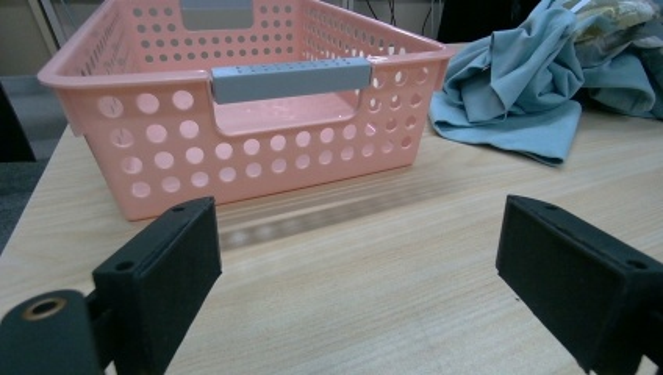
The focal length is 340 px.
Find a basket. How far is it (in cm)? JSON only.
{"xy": [235, 100], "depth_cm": 15.7}
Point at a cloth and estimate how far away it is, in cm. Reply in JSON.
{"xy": [530, 86], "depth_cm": 29.3}
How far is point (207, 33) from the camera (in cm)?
38.9
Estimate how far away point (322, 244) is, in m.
0.182
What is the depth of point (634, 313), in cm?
6.2
